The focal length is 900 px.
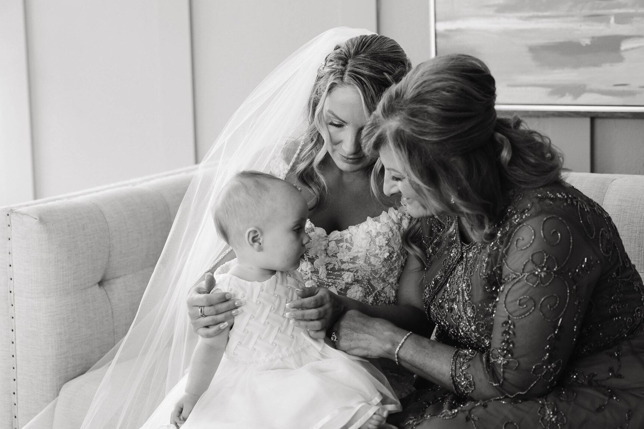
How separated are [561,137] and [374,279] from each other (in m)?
1.24

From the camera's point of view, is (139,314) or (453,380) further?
(139,314)

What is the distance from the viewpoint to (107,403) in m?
2.46

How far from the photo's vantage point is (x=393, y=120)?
1856 mm

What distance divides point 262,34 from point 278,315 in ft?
6.69

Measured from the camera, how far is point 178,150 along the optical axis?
4.07 metres

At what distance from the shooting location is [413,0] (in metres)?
3.45

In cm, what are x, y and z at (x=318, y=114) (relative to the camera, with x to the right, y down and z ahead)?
(-1, -26, 238)

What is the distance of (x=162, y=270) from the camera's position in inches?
100

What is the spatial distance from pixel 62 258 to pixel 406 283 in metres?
1.03

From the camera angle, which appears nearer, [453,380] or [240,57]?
[453,380]

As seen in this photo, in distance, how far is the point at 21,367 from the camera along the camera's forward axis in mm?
2720

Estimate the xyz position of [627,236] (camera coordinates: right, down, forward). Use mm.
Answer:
(896, 66, 2636)

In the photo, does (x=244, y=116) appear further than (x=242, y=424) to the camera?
Yes

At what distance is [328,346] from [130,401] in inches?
27.2

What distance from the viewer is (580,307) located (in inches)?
70.4

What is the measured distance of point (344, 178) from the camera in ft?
8.04

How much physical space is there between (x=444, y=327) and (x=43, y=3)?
2945 mm

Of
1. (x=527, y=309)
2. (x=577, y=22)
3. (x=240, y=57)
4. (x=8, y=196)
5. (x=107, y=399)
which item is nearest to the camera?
(x=527, y=309)

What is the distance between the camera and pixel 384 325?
6.65 feet

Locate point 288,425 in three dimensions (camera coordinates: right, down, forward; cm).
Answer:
(-7, 42, 183)

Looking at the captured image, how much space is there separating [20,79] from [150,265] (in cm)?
185

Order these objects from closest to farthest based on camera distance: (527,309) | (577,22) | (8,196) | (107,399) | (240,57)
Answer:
(527,309) < (107,399) < (577,22) < (240,57) < (8,196)
